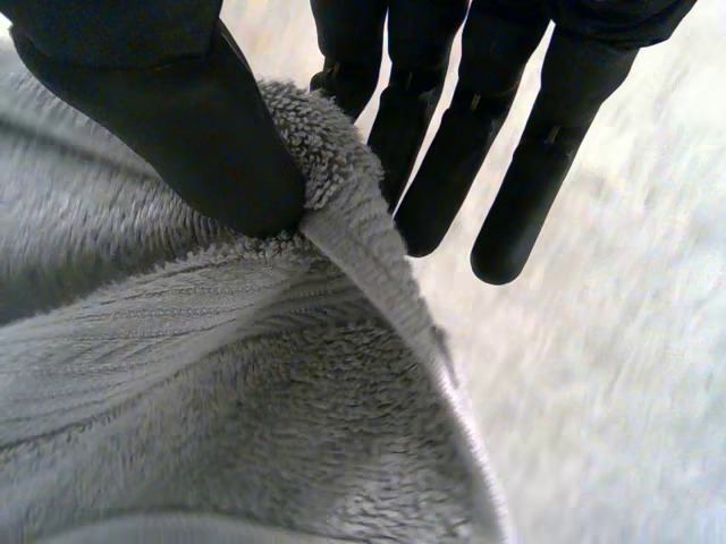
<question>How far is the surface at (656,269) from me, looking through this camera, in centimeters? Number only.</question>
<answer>55.4</answer>
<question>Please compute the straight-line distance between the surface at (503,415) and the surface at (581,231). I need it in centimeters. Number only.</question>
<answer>26.4</answer>
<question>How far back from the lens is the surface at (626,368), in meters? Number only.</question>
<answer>0.557</answer>
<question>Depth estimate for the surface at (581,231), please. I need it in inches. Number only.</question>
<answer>23.0</answer>
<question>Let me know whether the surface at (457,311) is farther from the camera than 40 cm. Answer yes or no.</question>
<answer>yes</answer>
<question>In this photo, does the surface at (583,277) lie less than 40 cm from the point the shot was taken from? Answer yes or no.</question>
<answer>no</answer>
